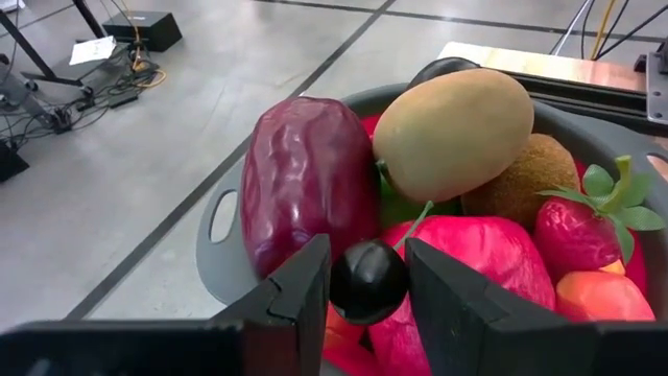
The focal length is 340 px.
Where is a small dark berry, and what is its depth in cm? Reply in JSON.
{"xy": [367, 282], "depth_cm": 9.4}
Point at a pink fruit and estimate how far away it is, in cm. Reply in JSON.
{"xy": [491, 260], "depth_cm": 11.4}
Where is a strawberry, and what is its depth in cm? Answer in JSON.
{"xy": [574, 232], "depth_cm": 12.8}
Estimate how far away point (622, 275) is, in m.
0.124
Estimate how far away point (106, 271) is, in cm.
147.5
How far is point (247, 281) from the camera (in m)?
0.144
